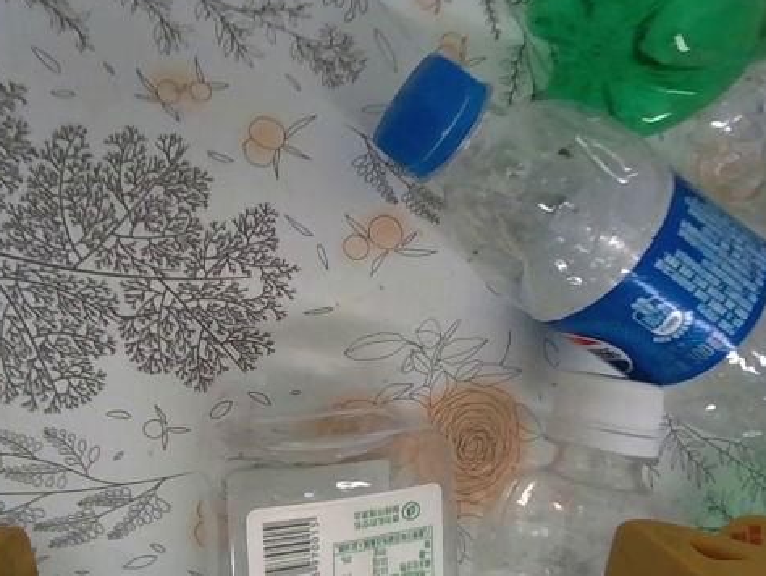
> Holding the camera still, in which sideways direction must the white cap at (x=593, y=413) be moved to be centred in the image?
Left.
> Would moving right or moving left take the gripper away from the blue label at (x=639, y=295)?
Left.
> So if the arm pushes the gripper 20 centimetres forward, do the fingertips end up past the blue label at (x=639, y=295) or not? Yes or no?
Yes.
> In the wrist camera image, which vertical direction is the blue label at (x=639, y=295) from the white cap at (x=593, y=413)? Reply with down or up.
Up.
